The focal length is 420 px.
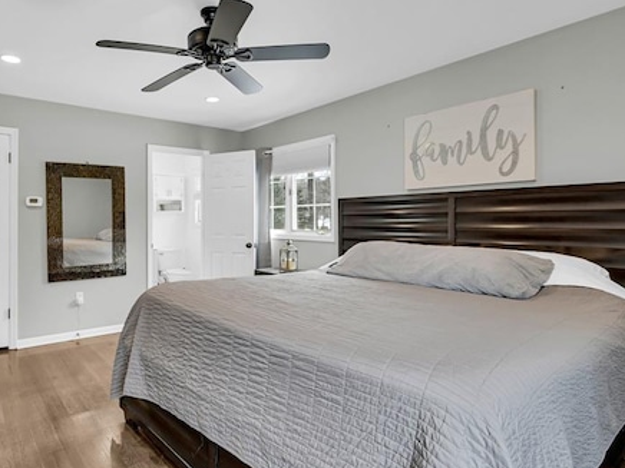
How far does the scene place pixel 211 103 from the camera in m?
4.36

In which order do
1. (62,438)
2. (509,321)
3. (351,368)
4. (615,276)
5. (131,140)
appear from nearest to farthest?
(351,368) → (509,321) → (62,438) → (615,276) → (131,140)

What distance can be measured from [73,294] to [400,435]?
4.19m

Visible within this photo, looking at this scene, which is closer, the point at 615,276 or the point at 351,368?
the point at 351,368

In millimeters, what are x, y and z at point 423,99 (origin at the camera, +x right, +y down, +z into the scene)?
(900, -1116, 3677)

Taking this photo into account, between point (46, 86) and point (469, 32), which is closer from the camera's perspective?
point (469, 32)

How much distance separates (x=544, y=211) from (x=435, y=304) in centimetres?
134

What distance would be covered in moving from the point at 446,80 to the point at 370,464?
3.14 metres

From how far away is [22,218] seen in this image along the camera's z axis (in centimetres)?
391

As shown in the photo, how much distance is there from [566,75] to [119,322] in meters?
4.63

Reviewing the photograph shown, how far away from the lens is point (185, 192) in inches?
273

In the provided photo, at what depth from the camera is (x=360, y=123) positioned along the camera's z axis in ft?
13.7

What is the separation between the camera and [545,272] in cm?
253

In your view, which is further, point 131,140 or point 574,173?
point 131,140

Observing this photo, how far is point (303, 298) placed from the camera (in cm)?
223

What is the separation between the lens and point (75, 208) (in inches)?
167

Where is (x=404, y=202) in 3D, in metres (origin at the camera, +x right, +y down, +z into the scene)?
(0.77, -0.27, 3.77)

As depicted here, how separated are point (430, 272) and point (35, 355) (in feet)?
11.7

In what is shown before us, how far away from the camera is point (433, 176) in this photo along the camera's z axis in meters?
3.57

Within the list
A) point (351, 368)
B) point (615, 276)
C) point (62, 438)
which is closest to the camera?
point (351, 368)

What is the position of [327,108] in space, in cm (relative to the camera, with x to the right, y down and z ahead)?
(14, -132, 452)

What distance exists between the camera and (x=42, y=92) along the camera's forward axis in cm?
380

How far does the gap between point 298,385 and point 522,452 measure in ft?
2.04
